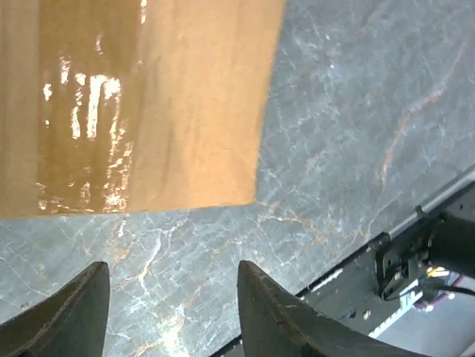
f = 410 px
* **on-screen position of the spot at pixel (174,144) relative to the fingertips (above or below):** above
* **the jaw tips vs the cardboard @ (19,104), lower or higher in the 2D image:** lower
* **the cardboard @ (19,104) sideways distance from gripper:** left: 6 cm
